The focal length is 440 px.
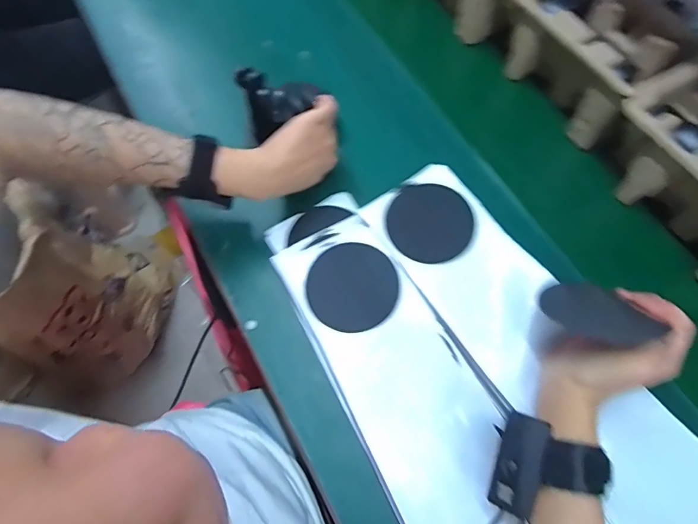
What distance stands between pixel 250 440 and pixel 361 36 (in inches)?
21.76

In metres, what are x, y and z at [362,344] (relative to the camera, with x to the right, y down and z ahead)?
(0.013, 0.079, 0.427)

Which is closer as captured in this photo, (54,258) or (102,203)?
(54,258)

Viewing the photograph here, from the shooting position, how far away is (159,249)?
4.285 ft

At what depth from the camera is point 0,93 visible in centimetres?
33.9

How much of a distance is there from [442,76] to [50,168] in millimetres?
581

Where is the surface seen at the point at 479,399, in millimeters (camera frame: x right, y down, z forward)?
(114, 120, 388)

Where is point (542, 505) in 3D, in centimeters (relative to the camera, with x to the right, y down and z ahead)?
(14.5, 18.2, 33.3)

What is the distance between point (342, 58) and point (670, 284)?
0.530m

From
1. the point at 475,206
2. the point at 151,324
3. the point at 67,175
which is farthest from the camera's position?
the point at 151,324

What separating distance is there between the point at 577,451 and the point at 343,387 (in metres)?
0.197

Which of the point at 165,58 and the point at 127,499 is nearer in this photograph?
the point at 127,499

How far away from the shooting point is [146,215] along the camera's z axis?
1.330 m

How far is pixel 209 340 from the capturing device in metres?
1.143

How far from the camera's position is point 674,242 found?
0.538 meters

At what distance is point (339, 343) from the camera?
429mm

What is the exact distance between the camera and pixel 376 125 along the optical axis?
27.51 inches

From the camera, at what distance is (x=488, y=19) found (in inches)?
24.25

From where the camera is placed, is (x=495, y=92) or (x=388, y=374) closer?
(x=388, y=374)

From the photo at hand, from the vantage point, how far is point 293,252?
0.479 m

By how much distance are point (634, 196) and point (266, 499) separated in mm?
528

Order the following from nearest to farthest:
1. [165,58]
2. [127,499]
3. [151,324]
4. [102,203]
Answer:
[127,499] → [165,58] → [151,324] → [102,203]

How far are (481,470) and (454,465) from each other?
2.2 cm
